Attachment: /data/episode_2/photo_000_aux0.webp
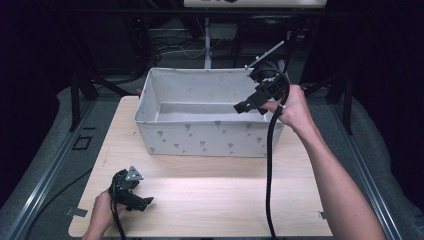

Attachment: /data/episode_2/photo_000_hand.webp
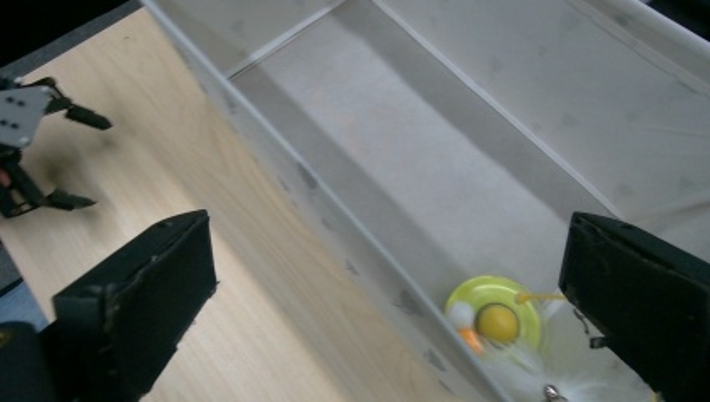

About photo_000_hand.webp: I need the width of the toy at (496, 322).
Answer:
Close to 35 millimetres.
